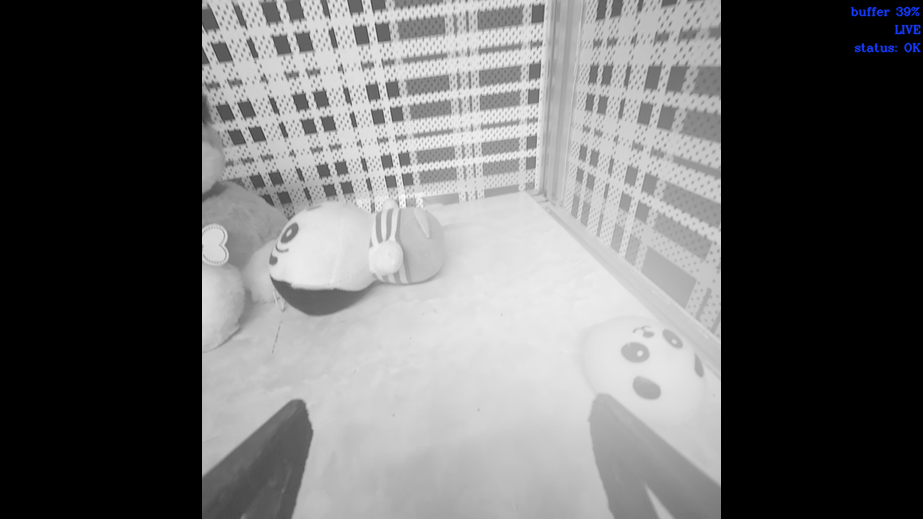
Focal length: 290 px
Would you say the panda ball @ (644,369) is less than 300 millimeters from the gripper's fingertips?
Yes.

